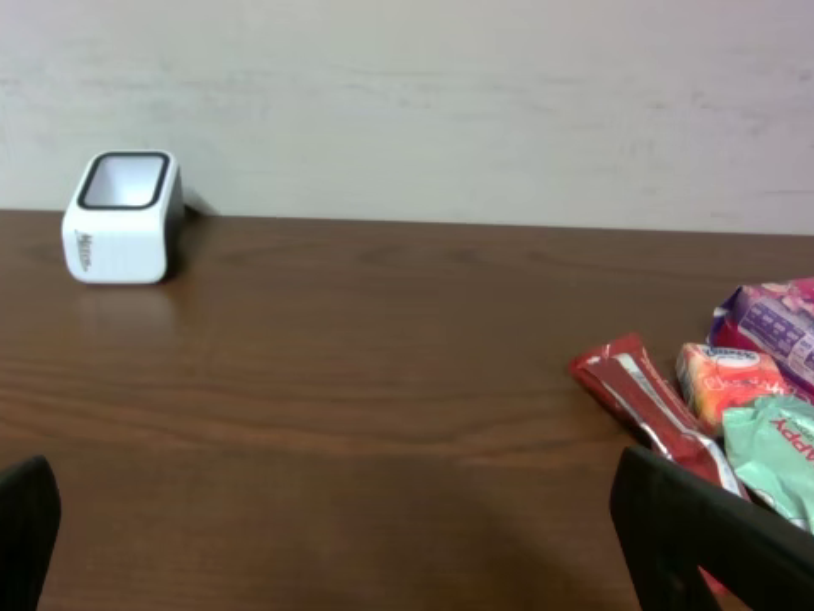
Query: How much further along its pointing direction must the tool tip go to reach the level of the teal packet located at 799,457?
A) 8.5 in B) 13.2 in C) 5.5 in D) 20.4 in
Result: C
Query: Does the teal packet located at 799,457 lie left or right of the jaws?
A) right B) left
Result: A
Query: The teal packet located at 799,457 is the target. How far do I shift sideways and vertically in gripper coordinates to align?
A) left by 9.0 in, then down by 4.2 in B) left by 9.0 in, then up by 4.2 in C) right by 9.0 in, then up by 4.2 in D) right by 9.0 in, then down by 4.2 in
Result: D
